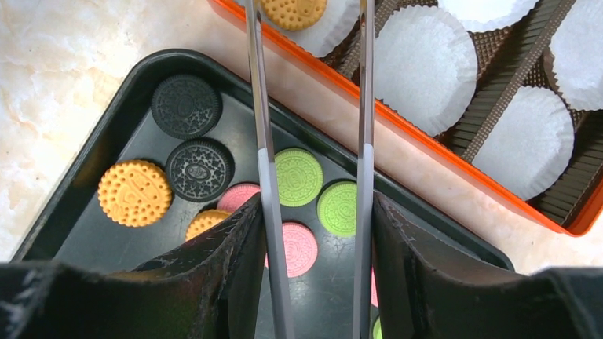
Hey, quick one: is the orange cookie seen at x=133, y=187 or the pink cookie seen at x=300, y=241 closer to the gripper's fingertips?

The pink cookie.

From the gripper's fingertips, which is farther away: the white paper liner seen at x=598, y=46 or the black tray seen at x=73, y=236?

The white paper liner.

